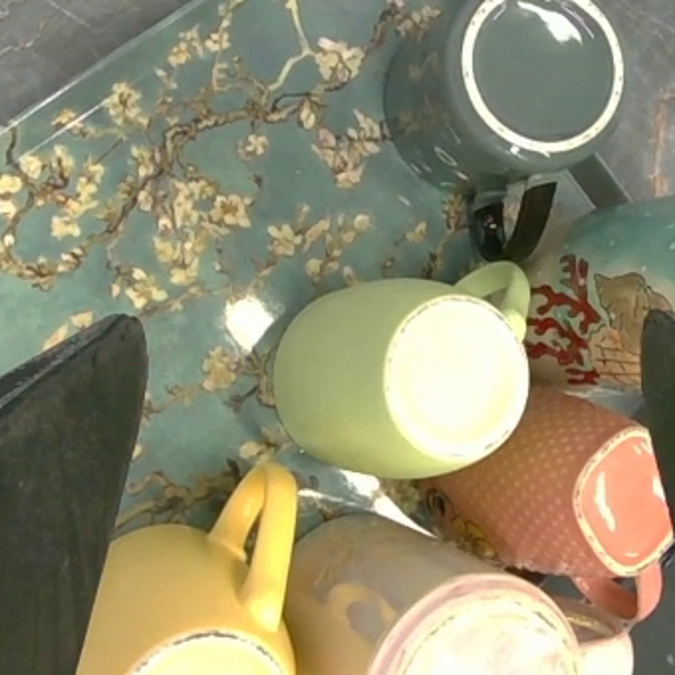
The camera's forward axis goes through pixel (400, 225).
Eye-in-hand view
> Hey, could you tell me where the green mug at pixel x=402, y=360 sits relative to the gripper camera? Give me x, y, z in cm, with the axes defined as x right, y down, z forward.
[0.0, 4.6, 29.2]
